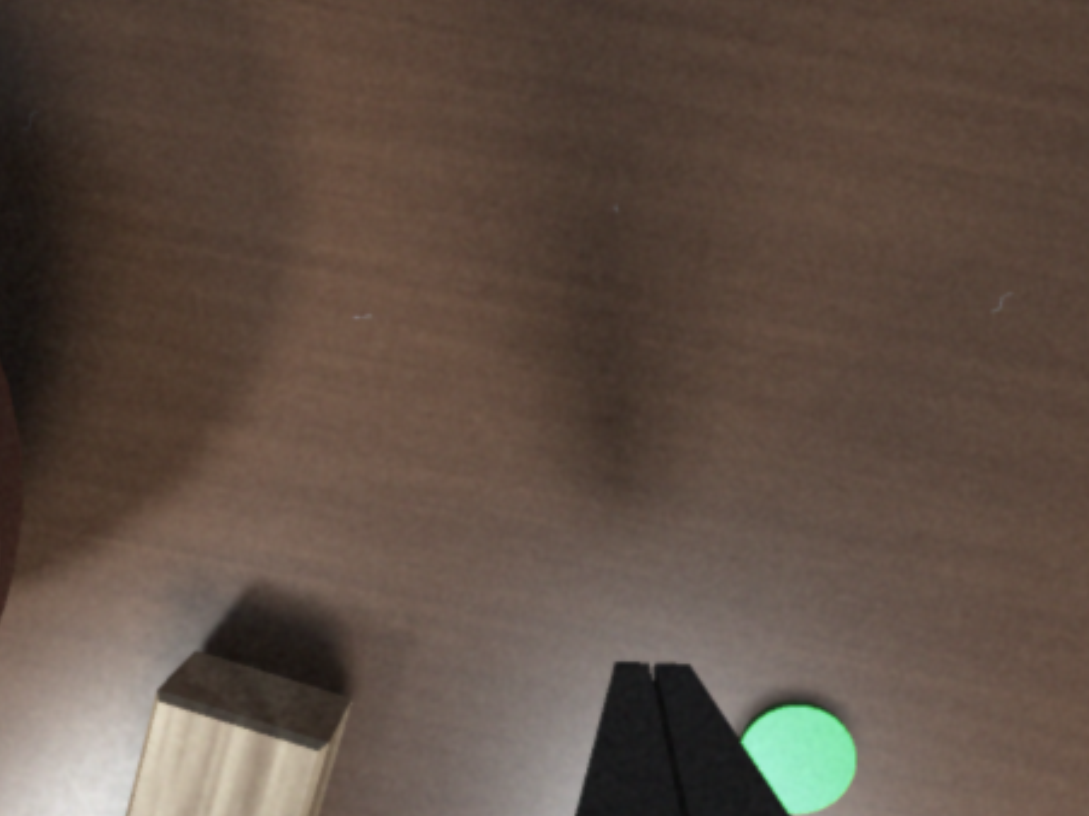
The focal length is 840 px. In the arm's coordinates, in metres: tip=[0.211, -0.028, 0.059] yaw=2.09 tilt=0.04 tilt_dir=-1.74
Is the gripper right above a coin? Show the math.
Coin: at (802, 754)
Where the gripper would land: (638, 620)
Offset right in the image ≈ 0.031 m
Offset up in the image ≈ -0.024 m
Image right, in the arm's axes = (cos(yaw), sin(yaw)) = (cos(2.09), sin(2.09)) = (-0.496, 0.868)
Image up, in the arm's axes = (-sin(yaw), cos(yaw)) = (-0.868, -0.496)
Move = offset right × image right + offset up × image up = 0.031 × (-0.496, 0.868) + (-0.024) × (-0.868, -0.496) = (0.005, 0.039) m
Target = tip + move = (0.211, -0.028) + (0.005, 0.039) = (0.216, 0.011) m
Distance to move = √(0.005² + 0.039²) = 0.039 m
Lined up (within 0.02 m)? 0.039 ≥ 0.02, so no
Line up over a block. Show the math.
Block: at (223, 805)
Where the gripper would land: (638, 620)
Offset right in the image ≈ -0.070 m
Offset up in the image ≈ -0.029 m
Image right, in the arm's axes = (cos(yaw), sin(yaw)) = (cos(2.09), sin(2.09)) = (-0.496, 0.868)
Image up, in the arm's axes = (-sin(yaw), cos(yaw)) = (-0.868, -0.496)
Move = offset right × image right + offset up × image up = -0.070 × (-0.496, 0.868) + (-0.029) × (-0.868, -0.496) = (0.060, -0.046) m
Target = tip + move = (0.211, -0.028) + (0.060, -0.046) = (0.271, -0.074) m
Distance to move = √(0.060² + (-0.046)²) = 0.076 m
Lined up already (within 0.02 m)? 0.076 ≥ 0.02, so no
